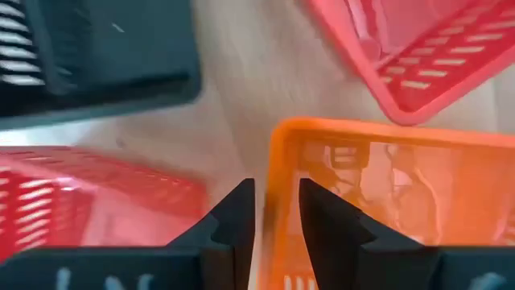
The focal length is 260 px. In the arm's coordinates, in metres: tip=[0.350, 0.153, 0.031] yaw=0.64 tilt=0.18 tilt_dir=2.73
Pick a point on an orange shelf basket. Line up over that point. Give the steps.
Orange shelf basket: pixel (426, 178)
Where the gripper would land: (283, 166)
Gap right in the picture ≈ 0.079 m
Gap up in the picture ≈ -0.006 m
Picture right, in the arm's axes = (cos(yaw), sin(yaw)) = (cos(0.64), sin(0.64)) = (0.802, 0.597)
Picture up, in the arm's axes = (-sin(yaw), cos(yaw)) = (-0.597, 0.802)
Move = gap right × picture right + gap up × picture up = 0.079 × (0.802, 0.597) + (-0.006) × (-0.597, 0.802) = (0.067, 0.042) m
New position = tip + move = (0.350, 0.153) + (0.067, 0.042) = (0.417, 0.195) m
Length of the move = √(0.067² + 0.042²) = 0.079 m
Lined up before the move (within 0.02 m)? 0.079 ≥ 0.02, so no
